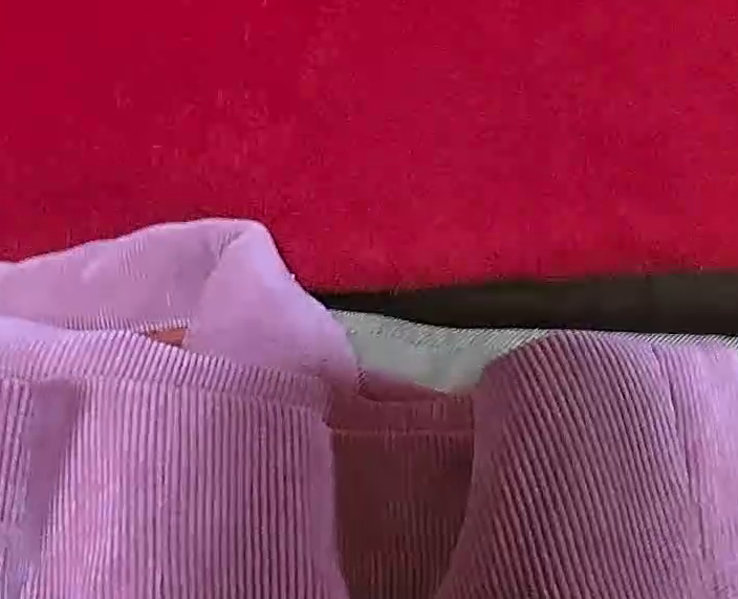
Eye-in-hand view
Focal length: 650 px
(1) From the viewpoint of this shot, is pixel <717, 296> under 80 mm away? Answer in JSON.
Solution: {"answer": false}
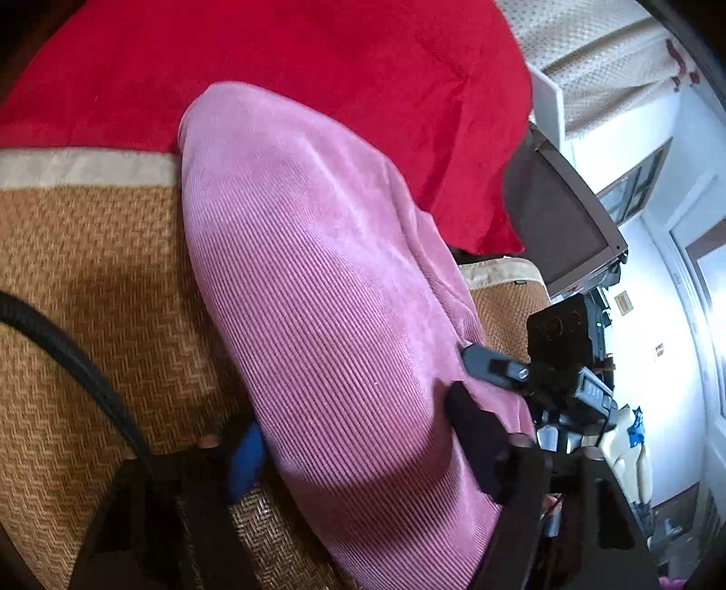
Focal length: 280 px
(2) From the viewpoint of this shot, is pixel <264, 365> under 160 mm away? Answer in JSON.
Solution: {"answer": true}
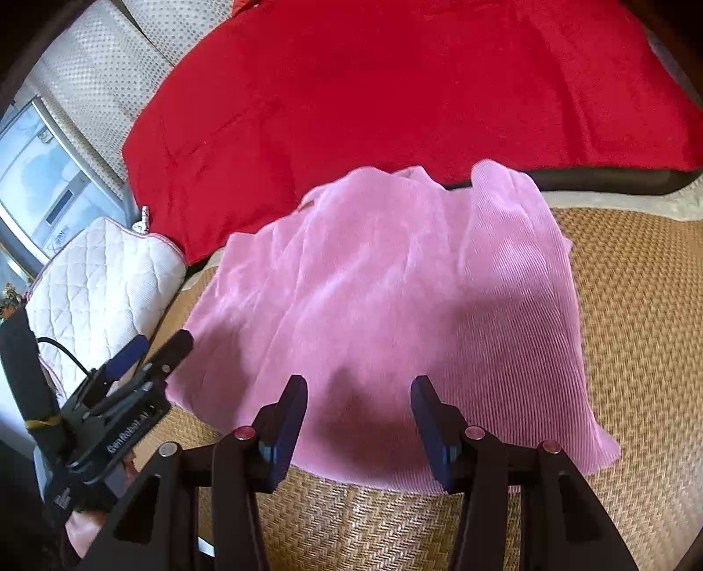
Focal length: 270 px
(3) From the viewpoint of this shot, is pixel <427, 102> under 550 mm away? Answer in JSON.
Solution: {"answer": true}
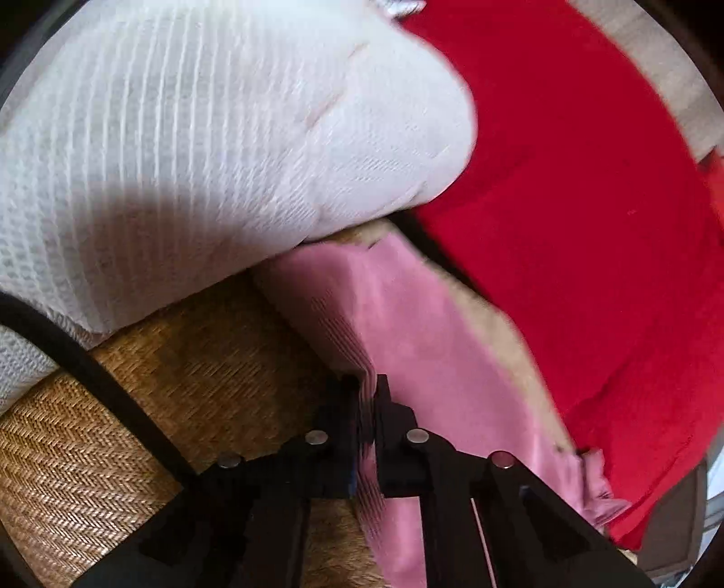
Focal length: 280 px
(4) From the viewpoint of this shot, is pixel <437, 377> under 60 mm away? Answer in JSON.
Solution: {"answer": false}
